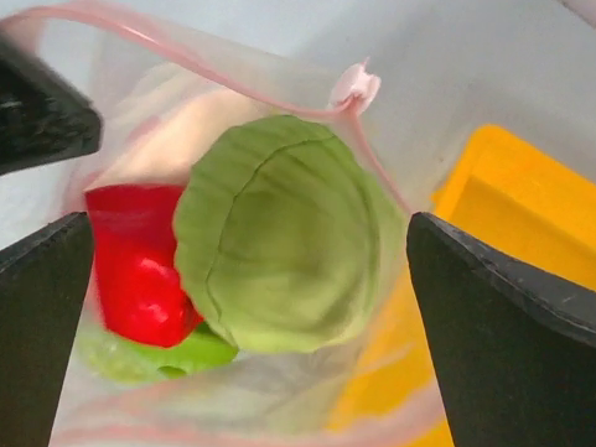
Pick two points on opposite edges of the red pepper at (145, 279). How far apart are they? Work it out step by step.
Real size: about 7.9 cm
Opposite edges: (132, 185), (155, 345)
Apparent size = sqrt((155 - 132)^2 + (345 - 185)^2) = 162 px
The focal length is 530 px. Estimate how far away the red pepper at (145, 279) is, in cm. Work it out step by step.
Distance from the camera = focal length * real size / apparent size = 530 * 7.9 / 162 = 25.8 cm
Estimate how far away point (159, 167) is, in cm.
28.4
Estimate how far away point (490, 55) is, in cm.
53.5
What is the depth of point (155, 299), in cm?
24.5
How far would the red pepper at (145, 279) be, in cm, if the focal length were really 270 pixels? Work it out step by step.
Distance from the camera = focal length * real size / apparent size = 270 * 7.9 / 162 = 13.2 cm
